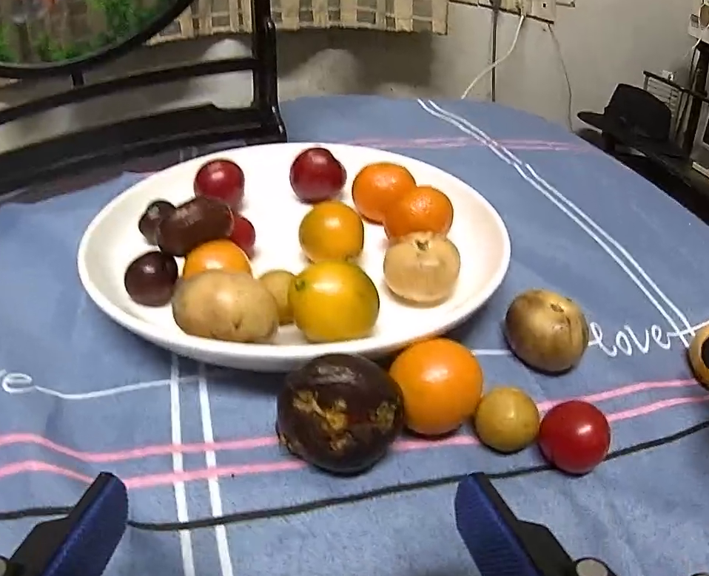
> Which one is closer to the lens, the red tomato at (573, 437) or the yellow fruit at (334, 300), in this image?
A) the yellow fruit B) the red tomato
B
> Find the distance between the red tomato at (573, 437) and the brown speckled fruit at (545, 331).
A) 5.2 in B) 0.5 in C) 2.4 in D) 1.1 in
C
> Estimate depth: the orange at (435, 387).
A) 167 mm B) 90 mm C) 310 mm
A
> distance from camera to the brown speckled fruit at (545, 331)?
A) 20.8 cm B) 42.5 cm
A
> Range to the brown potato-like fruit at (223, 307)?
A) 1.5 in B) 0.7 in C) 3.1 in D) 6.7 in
D
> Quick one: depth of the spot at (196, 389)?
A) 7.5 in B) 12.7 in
A
